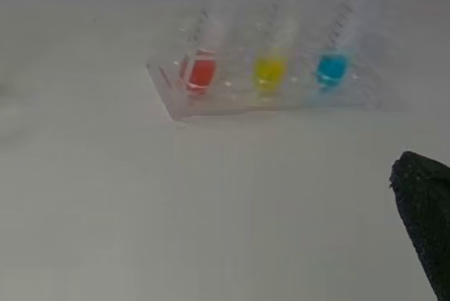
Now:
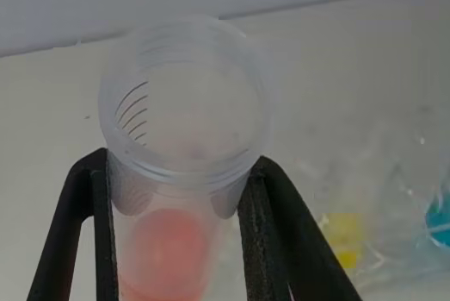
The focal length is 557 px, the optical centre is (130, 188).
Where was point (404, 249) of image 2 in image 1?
[309, 91]
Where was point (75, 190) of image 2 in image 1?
on the gripper
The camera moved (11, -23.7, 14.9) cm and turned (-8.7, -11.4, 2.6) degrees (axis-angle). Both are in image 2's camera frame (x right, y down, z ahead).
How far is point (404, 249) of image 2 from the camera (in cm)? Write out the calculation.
Match in image 1: (309, 91)
Lens distortion: small
Corrected for the turn = (309, 91) rotated by (8.7, 11.4, -2.6) degrees = (445, -25)
Parallax in y = -25 − 249 = -274 px
Pixels from centre = -25 − 188 = -213 px
Depth = (focal length × move down − pixels from centre × move ahead) / parallax = (557 × (-23.7) − (-213) × 14.9) / (-274) = (-13200.9 − (-3173.7)) / (-274) = -10027.2 / (-274) = 36.6 cm
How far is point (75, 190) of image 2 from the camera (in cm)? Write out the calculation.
Match in image 1: it moves with the camera, so can't triangulate
Depth ≈ 11.7 cm
